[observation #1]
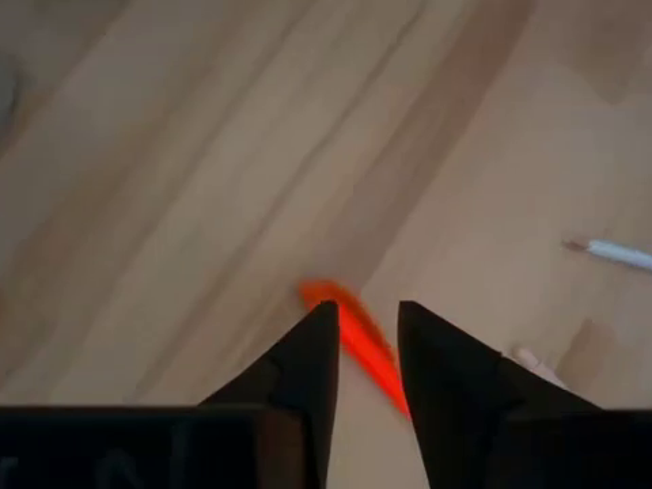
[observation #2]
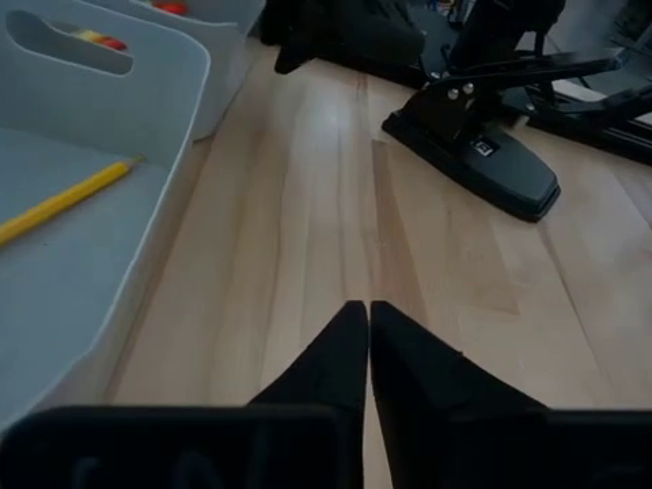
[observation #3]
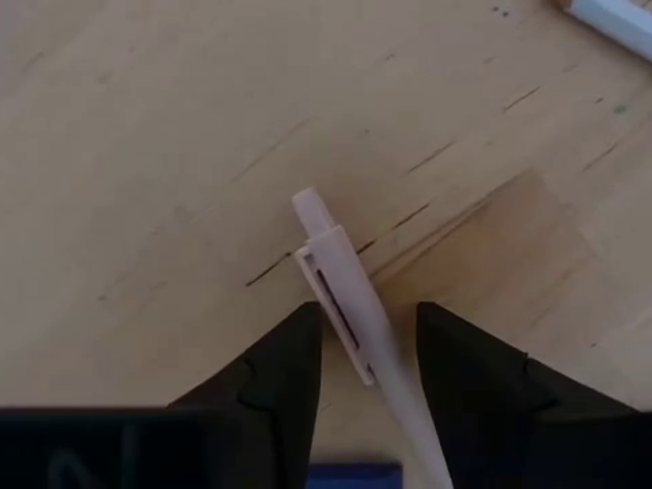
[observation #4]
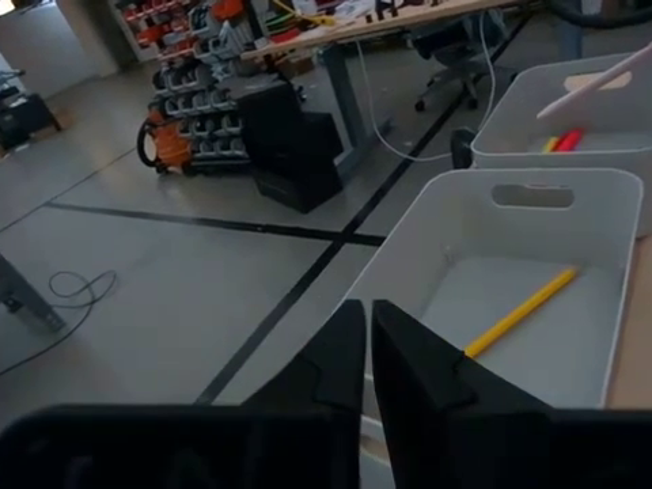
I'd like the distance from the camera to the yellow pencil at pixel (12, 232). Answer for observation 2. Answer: I'd estimate 7.6in.
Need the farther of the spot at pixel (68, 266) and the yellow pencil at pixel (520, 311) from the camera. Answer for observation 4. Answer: The spot at pixel (68, 266) is further away.
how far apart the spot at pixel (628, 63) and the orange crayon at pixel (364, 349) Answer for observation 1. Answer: About 8.5in apart.
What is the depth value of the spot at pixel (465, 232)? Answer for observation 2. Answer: 12.2in.
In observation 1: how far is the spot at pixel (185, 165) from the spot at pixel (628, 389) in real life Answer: That's roughly 9.8in.
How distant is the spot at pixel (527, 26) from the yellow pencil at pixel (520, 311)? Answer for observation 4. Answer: Close to 153.5in.
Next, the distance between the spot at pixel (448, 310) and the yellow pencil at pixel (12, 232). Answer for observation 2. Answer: 8.7in
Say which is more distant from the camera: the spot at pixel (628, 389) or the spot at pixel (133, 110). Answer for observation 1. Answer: The farther one is the spot at pixel (628, 389).
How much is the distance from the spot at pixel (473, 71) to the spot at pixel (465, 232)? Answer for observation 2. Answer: About 4.7in, straight-line.
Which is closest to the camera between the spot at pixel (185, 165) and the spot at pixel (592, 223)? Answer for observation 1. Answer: The spot at pixel (185, 165).
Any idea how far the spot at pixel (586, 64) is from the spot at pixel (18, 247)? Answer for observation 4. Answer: About 152.6in, straight-line.
